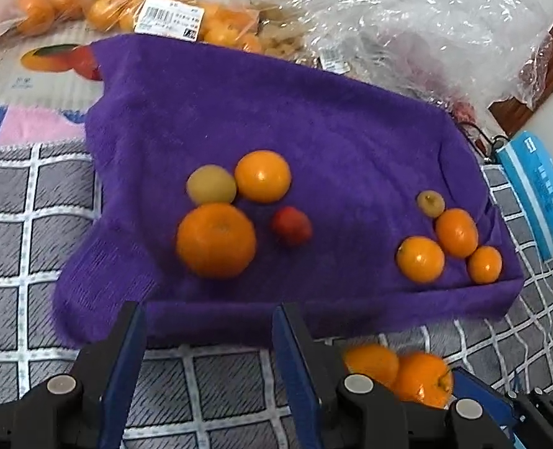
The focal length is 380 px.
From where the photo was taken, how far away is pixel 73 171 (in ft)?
0.645

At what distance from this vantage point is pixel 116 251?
0.147 meters

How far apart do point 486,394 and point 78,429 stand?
22.3 cm

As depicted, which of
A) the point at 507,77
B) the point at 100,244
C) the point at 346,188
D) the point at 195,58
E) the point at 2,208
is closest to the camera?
the point at 100,244

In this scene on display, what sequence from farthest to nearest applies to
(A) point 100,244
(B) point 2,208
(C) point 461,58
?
(C) point 461,58 → (B) point 2,208 → (A) point 100,244

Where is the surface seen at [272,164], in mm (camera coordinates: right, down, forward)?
(-2, -36, 231)

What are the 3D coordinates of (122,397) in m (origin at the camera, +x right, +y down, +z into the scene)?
(-0.034, 0.040, 0.077)

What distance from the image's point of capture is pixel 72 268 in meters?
0.137

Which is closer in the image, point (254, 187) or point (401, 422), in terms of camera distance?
point (401, 422)

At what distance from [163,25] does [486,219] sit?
13.30 inches

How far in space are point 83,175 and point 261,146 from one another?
0.426ft

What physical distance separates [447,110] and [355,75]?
13.2 cm

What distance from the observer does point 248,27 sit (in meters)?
0.316

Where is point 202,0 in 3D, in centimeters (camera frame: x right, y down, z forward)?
(-5.9, -20.1, 29.6)

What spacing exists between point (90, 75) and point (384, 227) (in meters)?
0.253

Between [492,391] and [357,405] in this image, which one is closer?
[357,405]

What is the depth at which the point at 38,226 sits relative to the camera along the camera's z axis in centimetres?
17.4

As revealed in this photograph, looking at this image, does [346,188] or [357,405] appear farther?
[346,188]

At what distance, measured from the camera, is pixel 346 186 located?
0.293 meters

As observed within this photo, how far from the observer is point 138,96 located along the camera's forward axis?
8.33 inches

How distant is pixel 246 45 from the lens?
31.4 cm

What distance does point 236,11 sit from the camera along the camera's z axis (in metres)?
0.312

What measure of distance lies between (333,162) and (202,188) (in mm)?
130
